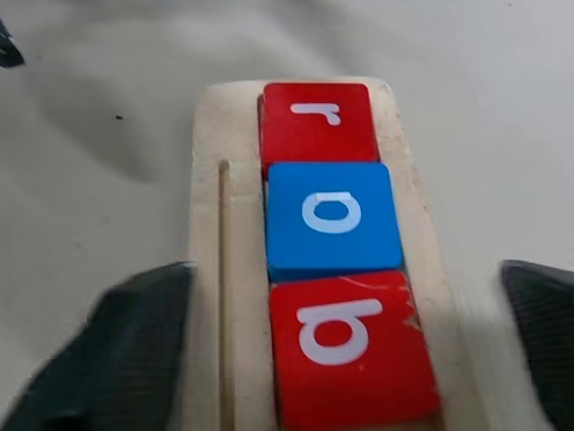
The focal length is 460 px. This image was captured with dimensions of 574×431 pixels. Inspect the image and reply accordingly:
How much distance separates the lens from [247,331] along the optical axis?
9.3cm

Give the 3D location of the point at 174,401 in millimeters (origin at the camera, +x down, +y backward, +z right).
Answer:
(35, -85, -21)

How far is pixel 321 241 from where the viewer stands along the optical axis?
99 mm

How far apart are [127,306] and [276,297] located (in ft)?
0.109

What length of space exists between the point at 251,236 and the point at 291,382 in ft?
0.118

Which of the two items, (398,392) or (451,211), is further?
(451,211)

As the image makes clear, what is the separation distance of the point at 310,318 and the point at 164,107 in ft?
0.282

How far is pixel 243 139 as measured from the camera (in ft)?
0.414

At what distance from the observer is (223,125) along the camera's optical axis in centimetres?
13.0

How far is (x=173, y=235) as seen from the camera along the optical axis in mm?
118

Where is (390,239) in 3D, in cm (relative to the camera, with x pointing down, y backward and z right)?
(0.5, -9.9, 2.3)

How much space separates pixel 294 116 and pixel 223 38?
0.198ft

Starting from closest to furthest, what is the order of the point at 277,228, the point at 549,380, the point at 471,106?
the point at 549,380 → the point at 277,228 → the point at 471,106

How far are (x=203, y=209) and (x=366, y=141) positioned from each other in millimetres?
45

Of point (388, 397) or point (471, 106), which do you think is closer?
point (388, 397)

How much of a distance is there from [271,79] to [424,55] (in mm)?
55

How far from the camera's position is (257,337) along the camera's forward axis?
3.64 inches

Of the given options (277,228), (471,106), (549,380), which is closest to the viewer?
(549,380)

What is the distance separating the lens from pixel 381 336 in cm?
8.9

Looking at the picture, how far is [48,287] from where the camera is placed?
0.362 ft

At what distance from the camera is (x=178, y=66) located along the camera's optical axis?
15.5 centimetres

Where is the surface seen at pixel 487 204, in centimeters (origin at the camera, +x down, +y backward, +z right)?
(-0.3, -12.2, 5.5)

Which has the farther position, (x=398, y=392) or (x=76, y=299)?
(x=76, y=299)
